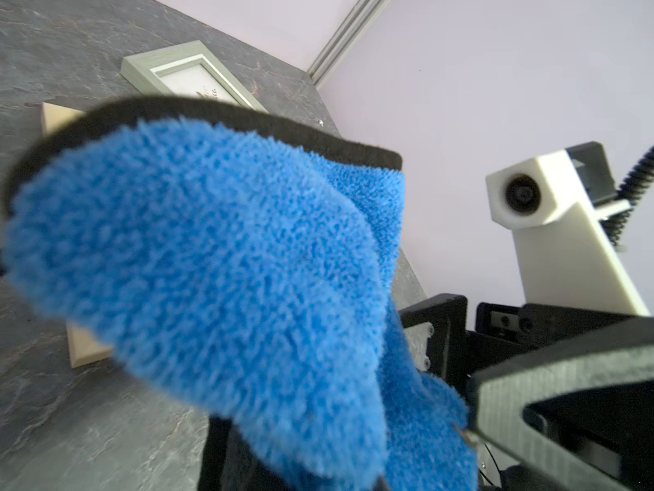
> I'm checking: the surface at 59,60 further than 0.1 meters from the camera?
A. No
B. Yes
B
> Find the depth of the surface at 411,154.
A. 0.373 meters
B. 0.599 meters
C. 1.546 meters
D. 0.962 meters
B
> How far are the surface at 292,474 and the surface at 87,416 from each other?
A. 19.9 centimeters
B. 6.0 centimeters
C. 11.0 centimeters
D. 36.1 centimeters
A
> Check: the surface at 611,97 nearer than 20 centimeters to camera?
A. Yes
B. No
B
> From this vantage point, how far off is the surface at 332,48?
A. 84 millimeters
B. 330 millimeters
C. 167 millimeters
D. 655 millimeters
D
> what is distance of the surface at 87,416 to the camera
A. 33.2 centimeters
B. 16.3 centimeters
B
